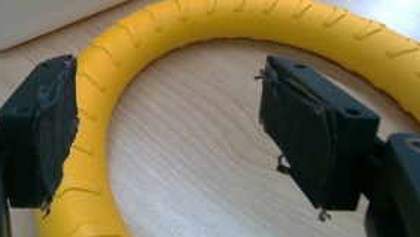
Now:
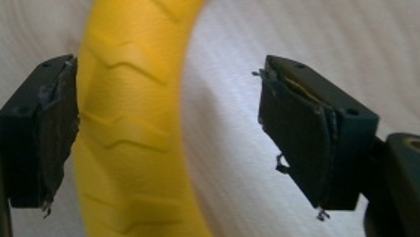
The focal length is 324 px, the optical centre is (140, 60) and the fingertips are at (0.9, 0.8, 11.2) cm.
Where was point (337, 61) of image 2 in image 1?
[207, 134]
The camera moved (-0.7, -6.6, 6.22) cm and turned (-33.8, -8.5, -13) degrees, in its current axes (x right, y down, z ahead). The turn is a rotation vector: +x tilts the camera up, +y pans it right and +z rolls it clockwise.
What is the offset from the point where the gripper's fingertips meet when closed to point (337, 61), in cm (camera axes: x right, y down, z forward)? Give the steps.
Match in image 1: (207, 134)
Lens distortion: small
Without the rotation = (207, 134) rotated by (33.8, 8.5, 13) degrees = (266, -43)
Shift in y = -43 - 61 = -104 px
Pixels from centre = -43 - 60 = -103 px
Depth = (focal length * move down - pixels from centre * move ahead) / shift = (324 * (-6.6) - (-103) * 6.22) / (-104) = (-2138.4 - (-640.66)) / (-104) = -1497.74 / (-104) = 14.4 cm
Right of the camera = (x - centre x) * depth / focal length = (337 - 140) * 14.4 / 324 = 8.8 cm
Down from the camera = (y - centre y) * depth / focal length = (61 - 60) * 14.4 / 324 = 0.0 cm
From the fingertips = (right, down, depth) - fingertips = (8.8, 0.0, 14.4) - (0.9, 0.8, 11.2) = (7.9, -0.8, 3.2) cm
Between the fingers? no
